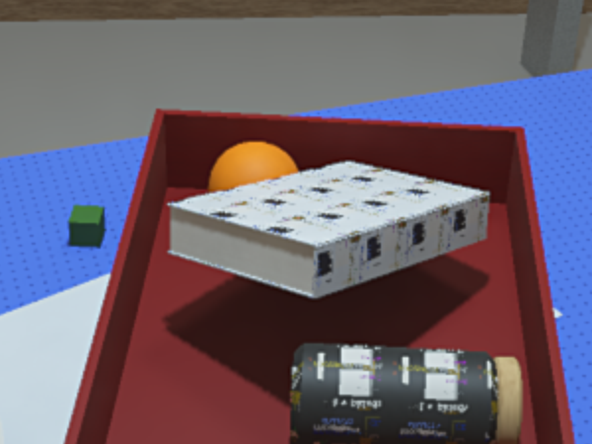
Operator: What's the depth of the spot at (287, 279) in this frame? Reply in plain English.
Robot: Close to 84.7 centimetres.
Operator: Distance of the spot at (148, 358) from the lens? Reply in plain English.
Robot: About 92.7 centimetres.
Operator: depth check: the jar at pixel (405, 405) beyond the spot at (502, 162)?
Robot: no
Operator: Estimate depth: the book at pixel (328, 225). Reply in plain English.
Robot: Approximately 86.5 centimetres.
Operator: I'd like the distance from the camera to the spot at (514, 117). Reply in plain English.
Robot: Close to 121.6 centimetres.
Operator: how far is the book at pixel (328, 225) from the spot at (502, 162) in real life
Reply in plain English.
Robot: Just about 25.8 centimetres.
Operator: So how far away from us is the spot at (304, 223) in this picture? Reply in plain English.
Robot: Estimated at 86.8 centimetres.
